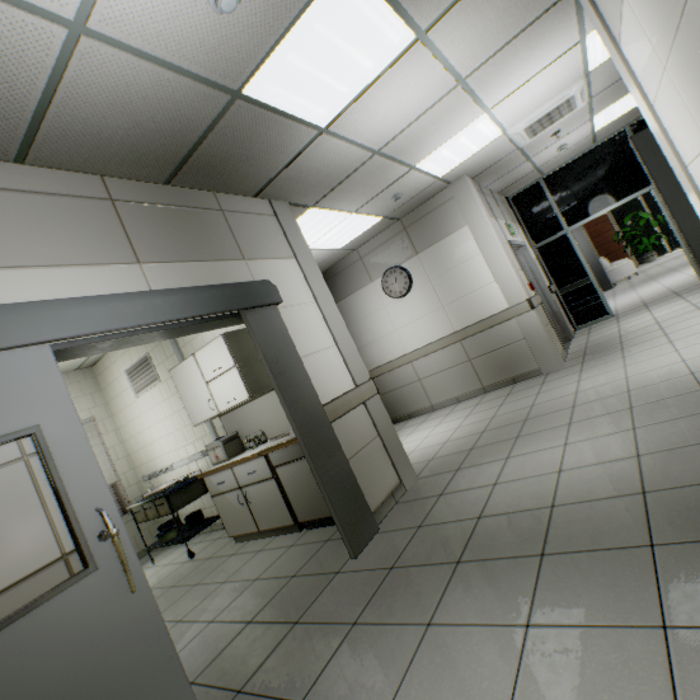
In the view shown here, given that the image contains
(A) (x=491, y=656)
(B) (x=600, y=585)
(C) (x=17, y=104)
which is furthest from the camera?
(C) (x=17, y=104)

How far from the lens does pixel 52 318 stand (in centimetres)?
208

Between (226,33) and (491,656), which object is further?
(226,33)

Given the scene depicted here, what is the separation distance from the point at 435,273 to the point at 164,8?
5538 mm

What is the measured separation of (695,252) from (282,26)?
3460 mm

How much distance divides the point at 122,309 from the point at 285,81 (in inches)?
73.5

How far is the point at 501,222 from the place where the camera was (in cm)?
732

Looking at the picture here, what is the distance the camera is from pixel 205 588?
3933 millimetres

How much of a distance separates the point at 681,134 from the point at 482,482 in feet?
9.21

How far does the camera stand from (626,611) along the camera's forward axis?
168 centimetres

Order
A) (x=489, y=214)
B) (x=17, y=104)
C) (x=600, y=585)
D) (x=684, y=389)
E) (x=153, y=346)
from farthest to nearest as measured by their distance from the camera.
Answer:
(x=489, y=214)
(x=153, y=346)
(x=684, y=389)
(x=17, y=104)
(x=600, y=585)

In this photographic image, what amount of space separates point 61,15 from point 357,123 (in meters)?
2.39

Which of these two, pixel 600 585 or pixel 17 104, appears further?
pixel 17 104

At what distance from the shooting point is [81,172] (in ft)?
8.66

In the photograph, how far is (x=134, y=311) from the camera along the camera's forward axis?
2.44 metres

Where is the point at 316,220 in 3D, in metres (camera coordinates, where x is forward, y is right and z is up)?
(5.34, -0.45, 1.72)

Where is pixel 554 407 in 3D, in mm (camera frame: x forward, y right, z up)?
(4580, 2236, -623)

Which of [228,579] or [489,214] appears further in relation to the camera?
[489,214]

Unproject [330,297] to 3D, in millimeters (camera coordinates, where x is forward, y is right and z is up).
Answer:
(4366, -217, 566)

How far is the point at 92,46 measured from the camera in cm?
191

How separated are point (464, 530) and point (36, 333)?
9.33 feet

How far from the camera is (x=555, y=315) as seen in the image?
830 cm

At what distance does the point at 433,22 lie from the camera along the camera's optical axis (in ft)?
9.44
